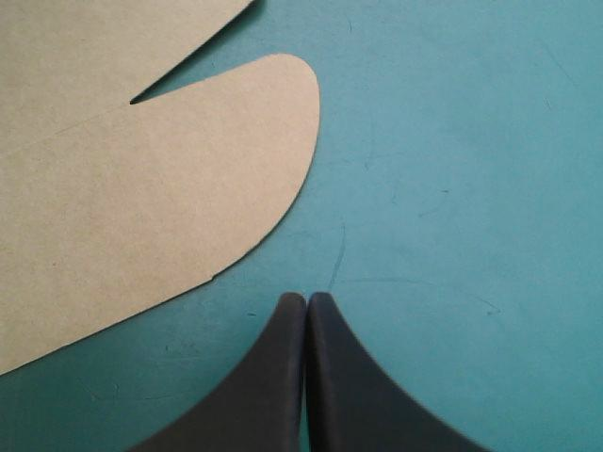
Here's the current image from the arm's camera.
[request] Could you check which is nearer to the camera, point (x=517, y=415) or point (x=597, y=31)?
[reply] point (x=517, y=415)
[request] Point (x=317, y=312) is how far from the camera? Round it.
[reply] About 10 cm.
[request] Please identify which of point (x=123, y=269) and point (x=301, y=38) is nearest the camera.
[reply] Point (x=123, y=269) is closer.
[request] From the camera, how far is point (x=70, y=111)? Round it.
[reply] Its depth is about 24 cm.
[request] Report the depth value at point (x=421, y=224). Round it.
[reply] The camera is 24 cm from point (x=421, y=224).
